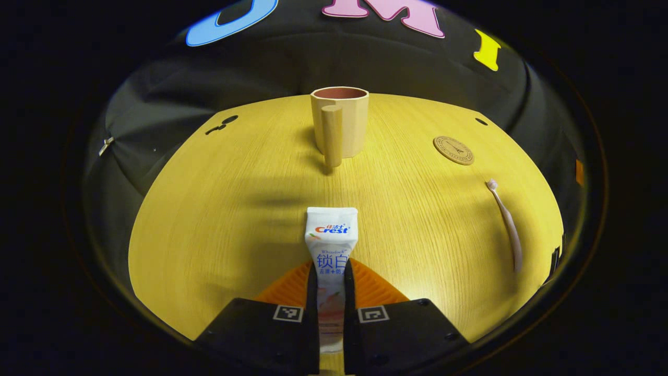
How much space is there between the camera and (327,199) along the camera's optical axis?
0.651 ft

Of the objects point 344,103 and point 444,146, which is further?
point 444,146

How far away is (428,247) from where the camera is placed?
0.151 m

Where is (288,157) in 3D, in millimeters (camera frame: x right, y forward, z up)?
(-70, 249, 60)

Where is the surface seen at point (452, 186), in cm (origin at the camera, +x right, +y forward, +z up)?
(17.5, 20.1, 0.9)

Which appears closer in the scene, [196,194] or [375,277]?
[375,277]

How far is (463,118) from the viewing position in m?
0.356

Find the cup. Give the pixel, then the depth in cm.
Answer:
[341, 121], 15.9 cm

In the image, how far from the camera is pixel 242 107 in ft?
1.415

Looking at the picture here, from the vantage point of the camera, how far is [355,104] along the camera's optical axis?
16.9 centimetres

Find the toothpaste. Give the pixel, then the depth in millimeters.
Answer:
(331, 245), 127 millimeters

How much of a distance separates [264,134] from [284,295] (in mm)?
317

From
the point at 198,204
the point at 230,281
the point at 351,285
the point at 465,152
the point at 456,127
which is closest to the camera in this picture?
the point at 351,285

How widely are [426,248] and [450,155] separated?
20.2 centimetres

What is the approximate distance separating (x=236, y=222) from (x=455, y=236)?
0.880 feet

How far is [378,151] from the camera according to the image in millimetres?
251

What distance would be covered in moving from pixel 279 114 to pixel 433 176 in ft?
1.212

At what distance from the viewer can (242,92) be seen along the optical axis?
0.391 meters

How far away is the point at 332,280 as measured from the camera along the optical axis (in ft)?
0.368
